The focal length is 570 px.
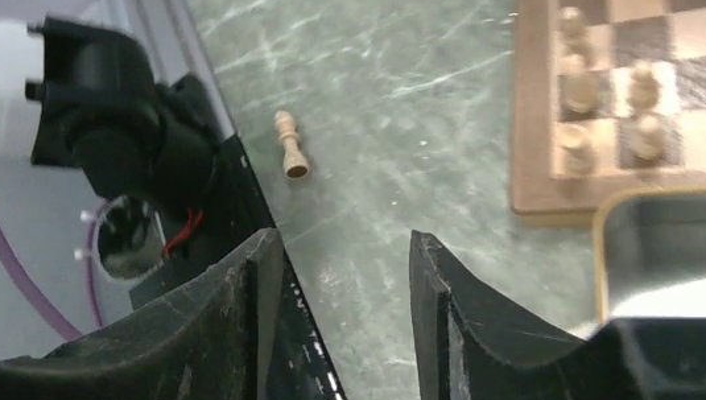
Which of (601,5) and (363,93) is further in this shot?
(363,93)

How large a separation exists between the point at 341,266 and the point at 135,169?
0.14 meters

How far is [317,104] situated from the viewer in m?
0.43

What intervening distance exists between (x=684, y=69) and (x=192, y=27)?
40.8 cm

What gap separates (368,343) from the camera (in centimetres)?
34.4

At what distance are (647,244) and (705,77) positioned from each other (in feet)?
0.30

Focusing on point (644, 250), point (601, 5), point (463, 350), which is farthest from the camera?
point (601, 5)

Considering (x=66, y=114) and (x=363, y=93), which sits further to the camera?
(x=363, y=93)

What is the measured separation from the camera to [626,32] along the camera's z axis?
314mm

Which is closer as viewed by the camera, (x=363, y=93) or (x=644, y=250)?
(x=644, y=250)

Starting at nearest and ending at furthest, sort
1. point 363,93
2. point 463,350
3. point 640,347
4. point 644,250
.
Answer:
1. point 640,347
2. point 463,350
3. point 644,250
4. point 363,93

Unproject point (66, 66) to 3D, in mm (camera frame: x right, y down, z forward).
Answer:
(-163, -76, 324)

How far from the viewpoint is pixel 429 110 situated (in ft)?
1.25

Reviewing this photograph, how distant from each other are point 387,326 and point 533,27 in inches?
7.93

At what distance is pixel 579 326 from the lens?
29.6 cm

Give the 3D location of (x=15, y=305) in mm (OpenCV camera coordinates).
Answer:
(-286, 89, 492)

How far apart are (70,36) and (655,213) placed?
329mm

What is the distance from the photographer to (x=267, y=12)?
0.49 metres

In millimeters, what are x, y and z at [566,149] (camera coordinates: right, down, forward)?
(114, -27, 302)

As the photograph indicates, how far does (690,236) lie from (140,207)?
0.38 metres

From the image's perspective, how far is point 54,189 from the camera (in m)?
0.53

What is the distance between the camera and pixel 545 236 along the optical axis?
1.048 ft

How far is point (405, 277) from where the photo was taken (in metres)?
0.35
